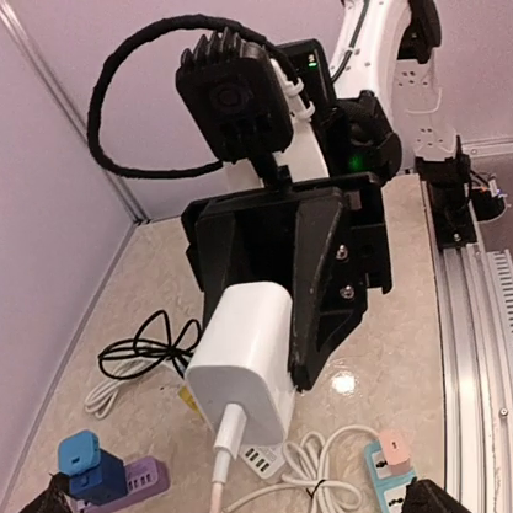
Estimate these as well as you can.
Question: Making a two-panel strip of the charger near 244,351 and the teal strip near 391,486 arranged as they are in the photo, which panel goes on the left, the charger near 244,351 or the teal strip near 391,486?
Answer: the charger

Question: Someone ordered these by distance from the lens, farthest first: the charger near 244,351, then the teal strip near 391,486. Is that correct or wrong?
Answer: wrong

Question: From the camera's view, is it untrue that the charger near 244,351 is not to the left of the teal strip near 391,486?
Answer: yes

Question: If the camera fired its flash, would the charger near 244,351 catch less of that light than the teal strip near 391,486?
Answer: no

